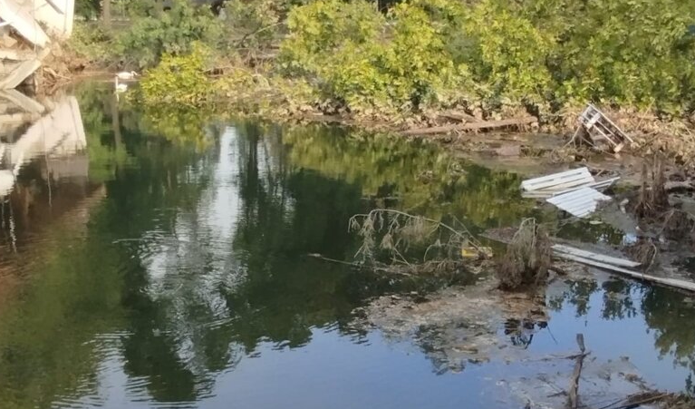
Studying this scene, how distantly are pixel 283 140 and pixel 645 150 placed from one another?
338 inches

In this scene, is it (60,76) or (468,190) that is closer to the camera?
(468,190)

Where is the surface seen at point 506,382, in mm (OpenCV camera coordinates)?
(1399, 1566, 7287)

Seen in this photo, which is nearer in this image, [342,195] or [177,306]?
[177,306]

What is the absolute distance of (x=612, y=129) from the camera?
17.2 m

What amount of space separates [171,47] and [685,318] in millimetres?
26898

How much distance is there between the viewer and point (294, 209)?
13.5 m

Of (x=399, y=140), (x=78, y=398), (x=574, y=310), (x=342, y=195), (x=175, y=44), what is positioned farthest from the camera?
(x=175, y=44)

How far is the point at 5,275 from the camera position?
10.0 meters

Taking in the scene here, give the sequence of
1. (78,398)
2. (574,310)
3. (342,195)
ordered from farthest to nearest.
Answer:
(342,195) → (574,310) → (78,398)

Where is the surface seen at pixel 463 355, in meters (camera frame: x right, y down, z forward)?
(1.09, 1.42, 7.79)

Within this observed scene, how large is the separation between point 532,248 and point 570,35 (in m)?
11.5

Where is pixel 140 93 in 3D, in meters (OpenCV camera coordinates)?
(-7.17, -3.84, 29.05)

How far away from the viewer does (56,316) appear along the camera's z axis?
8816 mm

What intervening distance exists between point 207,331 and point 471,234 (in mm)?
4706

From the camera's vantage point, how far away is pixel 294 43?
78.3 ft

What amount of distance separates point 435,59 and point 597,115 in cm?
477

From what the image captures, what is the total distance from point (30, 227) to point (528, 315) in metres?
7.45

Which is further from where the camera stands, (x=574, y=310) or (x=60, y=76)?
(x=60, y=76)

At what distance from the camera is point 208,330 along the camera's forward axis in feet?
27.7

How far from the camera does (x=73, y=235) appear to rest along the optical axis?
11.8 metres

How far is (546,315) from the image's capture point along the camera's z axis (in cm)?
879

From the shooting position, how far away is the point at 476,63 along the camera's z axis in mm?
20560
